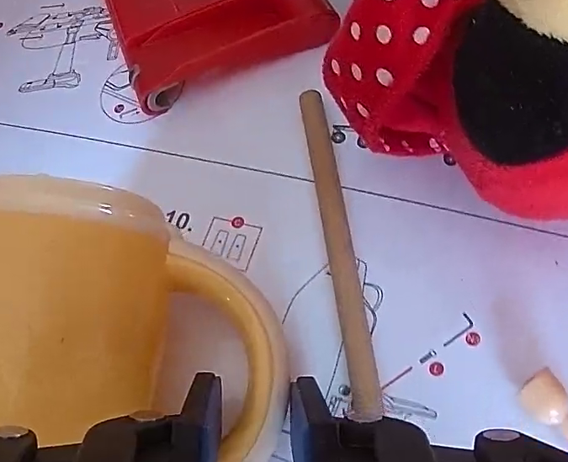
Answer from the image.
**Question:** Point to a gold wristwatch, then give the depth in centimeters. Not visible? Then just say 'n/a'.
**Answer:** n/a

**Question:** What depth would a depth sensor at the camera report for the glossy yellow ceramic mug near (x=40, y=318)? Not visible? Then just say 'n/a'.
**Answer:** Roughly 12.4 cm.

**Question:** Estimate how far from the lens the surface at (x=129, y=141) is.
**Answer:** Roughly 22.7 cm.

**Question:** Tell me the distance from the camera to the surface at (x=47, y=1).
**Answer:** Roughly 27.6 cm.

